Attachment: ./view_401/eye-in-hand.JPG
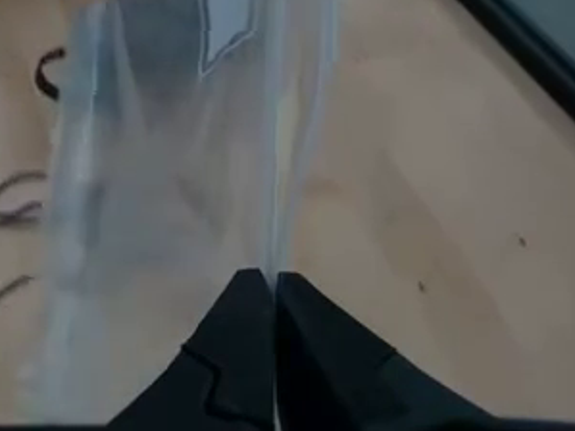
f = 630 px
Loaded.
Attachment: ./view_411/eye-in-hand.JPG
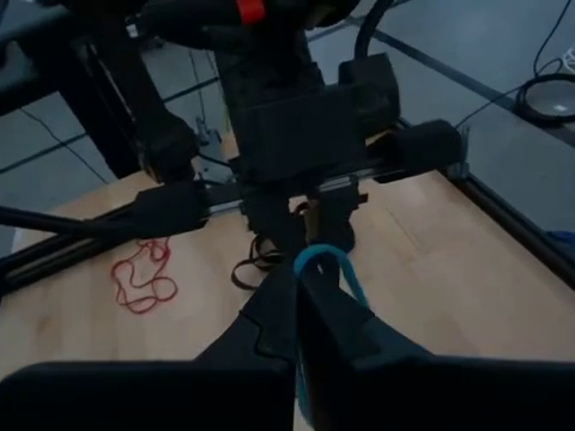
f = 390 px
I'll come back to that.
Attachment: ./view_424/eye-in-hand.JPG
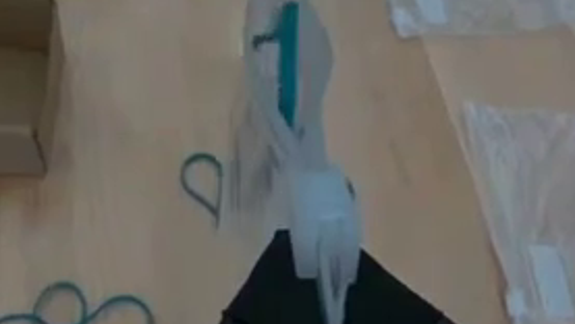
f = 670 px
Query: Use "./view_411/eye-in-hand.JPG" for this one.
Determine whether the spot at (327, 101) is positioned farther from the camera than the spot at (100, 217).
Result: No.
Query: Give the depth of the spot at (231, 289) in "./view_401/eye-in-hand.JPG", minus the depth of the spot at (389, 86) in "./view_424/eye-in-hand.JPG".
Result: -15.2 inches.
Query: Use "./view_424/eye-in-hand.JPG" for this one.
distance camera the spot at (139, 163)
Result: Roughly 16.6 inches.
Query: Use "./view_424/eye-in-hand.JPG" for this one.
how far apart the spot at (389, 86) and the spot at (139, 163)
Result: Roughly 7.3 inches.
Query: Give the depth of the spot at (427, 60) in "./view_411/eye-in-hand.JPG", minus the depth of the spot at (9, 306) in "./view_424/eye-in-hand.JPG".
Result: 73.3 inches.
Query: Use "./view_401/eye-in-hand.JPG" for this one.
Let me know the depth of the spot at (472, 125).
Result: Roughly 18.1 inches.
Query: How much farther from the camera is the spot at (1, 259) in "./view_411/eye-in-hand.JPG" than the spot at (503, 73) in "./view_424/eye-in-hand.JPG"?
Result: 4.7 inches.
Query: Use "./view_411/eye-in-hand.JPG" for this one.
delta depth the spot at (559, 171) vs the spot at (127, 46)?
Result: Roughly 40.7 inches.
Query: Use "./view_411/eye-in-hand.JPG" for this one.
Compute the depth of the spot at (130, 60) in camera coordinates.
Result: Roughly 18.3 inches.
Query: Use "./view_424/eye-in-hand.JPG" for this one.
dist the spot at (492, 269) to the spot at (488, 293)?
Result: Roughly 0.7 inches.
